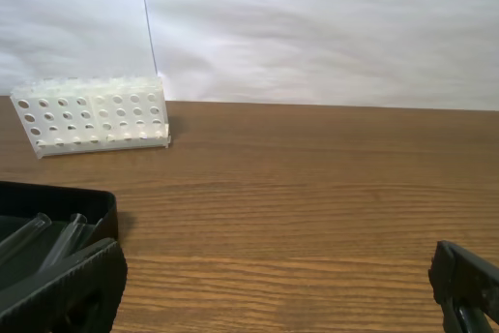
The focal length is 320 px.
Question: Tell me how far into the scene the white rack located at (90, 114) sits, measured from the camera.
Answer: Its depth is about 43.3 cm.

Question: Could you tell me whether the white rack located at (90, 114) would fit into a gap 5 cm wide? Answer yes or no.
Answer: no

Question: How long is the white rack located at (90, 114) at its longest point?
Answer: It's about 18.9 cm long.

